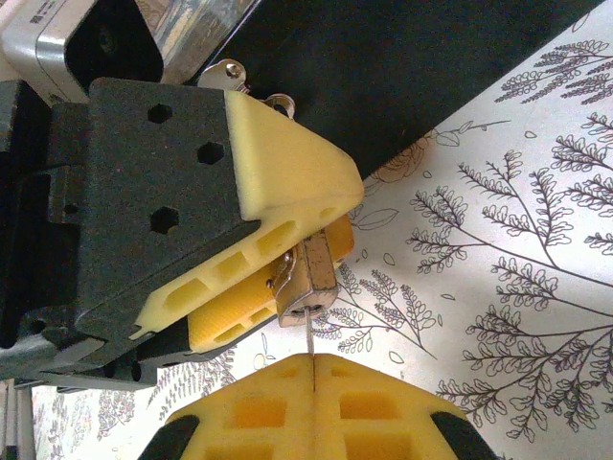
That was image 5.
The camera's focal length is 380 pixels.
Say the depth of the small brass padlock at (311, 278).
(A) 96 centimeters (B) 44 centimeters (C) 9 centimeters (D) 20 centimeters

(C)

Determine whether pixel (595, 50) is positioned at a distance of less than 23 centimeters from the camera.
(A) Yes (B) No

(A)

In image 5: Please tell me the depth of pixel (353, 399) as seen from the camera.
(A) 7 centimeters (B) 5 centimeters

(A)

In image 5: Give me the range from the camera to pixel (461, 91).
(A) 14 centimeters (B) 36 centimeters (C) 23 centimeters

(A)

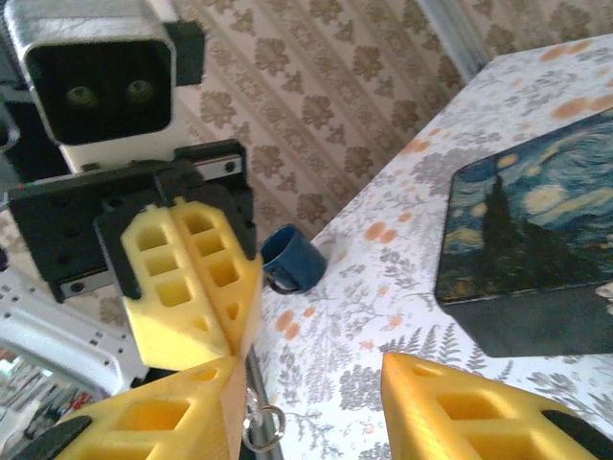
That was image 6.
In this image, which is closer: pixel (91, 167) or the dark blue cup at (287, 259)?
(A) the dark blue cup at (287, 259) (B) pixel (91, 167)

(B)

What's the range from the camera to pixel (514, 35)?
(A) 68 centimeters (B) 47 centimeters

(A)

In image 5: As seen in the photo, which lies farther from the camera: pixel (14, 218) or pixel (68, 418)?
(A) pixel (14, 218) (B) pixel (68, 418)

(B)

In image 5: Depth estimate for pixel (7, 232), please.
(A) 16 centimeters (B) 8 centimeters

(B)

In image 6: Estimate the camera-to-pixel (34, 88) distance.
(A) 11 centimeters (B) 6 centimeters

(A)

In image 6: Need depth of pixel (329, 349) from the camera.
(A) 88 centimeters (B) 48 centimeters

(B)

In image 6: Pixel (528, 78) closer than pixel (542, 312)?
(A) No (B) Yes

(A)

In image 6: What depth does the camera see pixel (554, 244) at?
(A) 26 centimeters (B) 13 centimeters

(A)

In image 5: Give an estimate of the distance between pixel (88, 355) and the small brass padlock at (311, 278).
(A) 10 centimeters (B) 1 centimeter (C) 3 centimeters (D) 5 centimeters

(D)

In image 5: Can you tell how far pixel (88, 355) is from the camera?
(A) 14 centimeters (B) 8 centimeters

(B)

